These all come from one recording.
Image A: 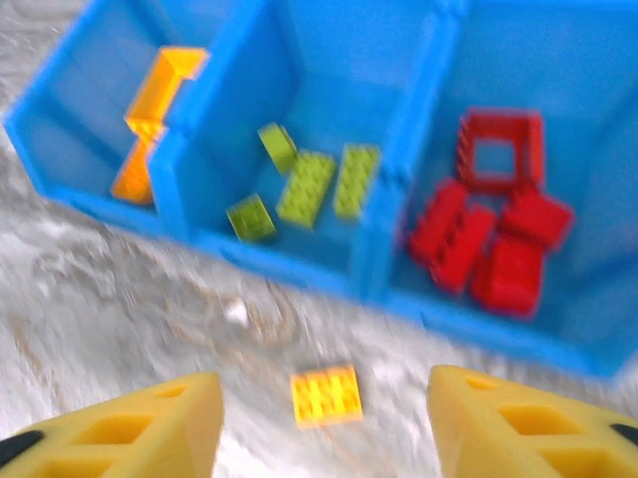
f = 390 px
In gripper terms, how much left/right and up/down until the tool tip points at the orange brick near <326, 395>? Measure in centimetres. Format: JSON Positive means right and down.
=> {"right_cm": 0.4, "down_cm": 14.8}
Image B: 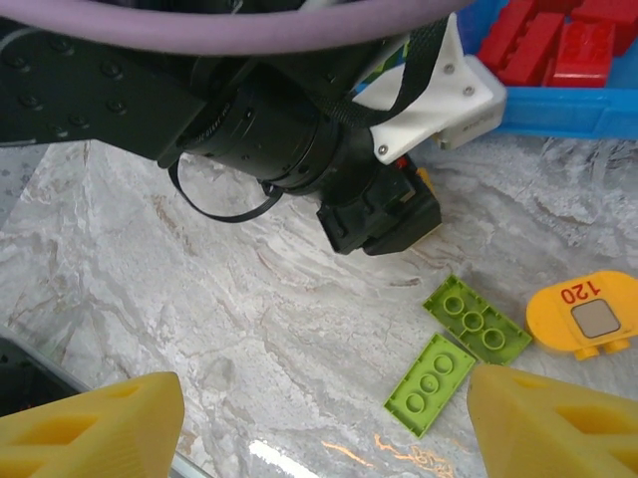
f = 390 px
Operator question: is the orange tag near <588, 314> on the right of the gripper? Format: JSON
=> {"answer": true}
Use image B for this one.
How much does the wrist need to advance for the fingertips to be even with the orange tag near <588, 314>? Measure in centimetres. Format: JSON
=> {"answer_cm": 11.0}
